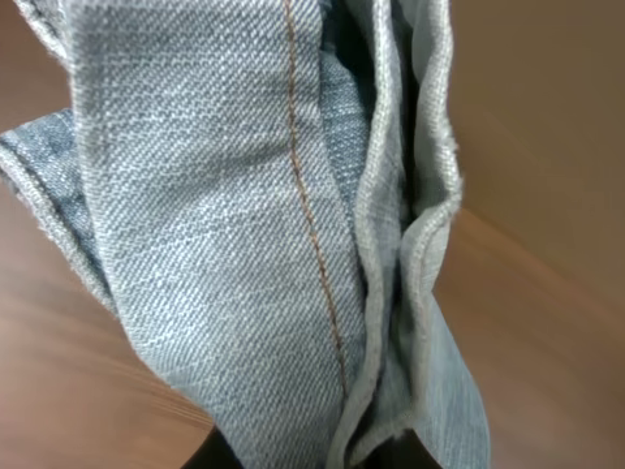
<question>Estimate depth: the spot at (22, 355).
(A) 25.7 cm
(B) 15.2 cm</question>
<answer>A</answer>
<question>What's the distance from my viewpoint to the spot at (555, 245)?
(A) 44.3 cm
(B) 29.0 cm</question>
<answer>A</answer>
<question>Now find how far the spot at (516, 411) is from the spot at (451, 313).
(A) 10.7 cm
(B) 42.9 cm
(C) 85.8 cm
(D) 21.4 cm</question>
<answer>A</answer>
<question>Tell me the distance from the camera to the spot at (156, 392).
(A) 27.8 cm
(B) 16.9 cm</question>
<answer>A</answer>
